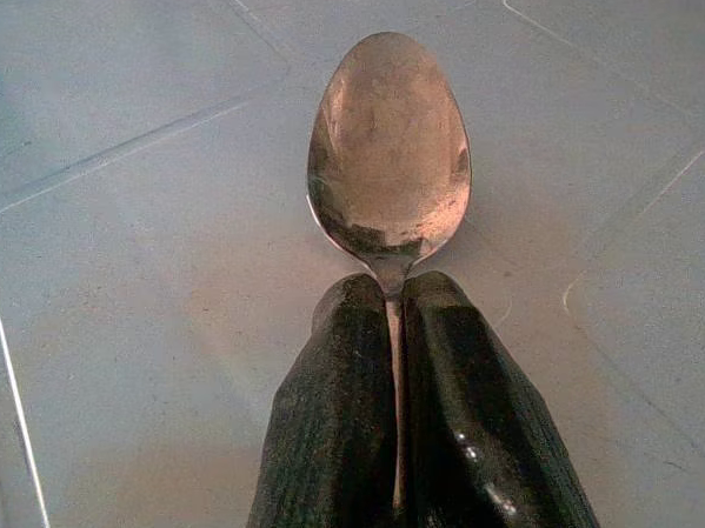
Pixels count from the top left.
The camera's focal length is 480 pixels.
- What's the distance from my viewpoint to the spot at pixel (374, 60), in centimetres? Leave out the unit.
= 11.2
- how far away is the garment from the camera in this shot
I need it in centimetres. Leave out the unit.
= No garment in this image
